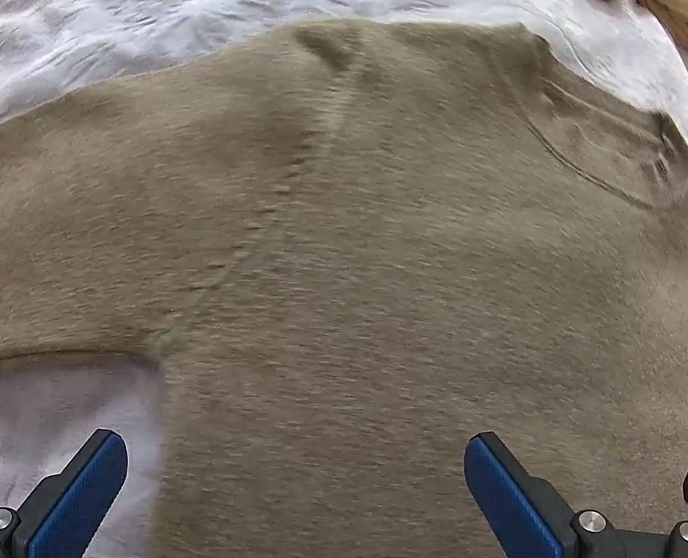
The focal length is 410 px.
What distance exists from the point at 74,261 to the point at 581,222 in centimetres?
21.6

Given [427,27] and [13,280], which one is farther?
[427,27]

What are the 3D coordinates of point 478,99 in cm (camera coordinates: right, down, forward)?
(6.8, -8.9, 18.1)

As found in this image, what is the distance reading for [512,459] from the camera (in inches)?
3.51

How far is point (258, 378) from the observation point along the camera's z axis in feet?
0.41

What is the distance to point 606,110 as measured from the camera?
0.626 ft

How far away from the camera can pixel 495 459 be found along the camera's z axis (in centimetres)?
9.1

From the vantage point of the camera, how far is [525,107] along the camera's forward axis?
0.18m

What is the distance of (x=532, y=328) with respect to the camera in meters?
0.14

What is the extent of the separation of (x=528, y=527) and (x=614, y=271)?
13.8cm

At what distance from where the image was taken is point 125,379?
4.69 inches

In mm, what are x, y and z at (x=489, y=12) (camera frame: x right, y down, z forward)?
(94, -164, 199)

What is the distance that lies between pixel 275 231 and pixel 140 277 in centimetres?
5.1

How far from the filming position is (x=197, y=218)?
140 millimetres

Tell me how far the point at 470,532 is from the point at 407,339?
0.234ft

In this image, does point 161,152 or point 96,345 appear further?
point 161,152

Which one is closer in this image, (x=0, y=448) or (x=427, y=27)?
(x=0, y=448)

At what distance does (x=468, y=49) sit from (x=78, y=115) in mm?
199

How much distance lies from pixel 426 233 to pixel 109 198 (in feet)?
0.40

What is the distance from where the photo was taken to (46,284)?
0.12 metres

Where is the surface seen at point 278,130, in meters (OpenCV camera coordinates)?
(-0.025, -0.061, 0.158)
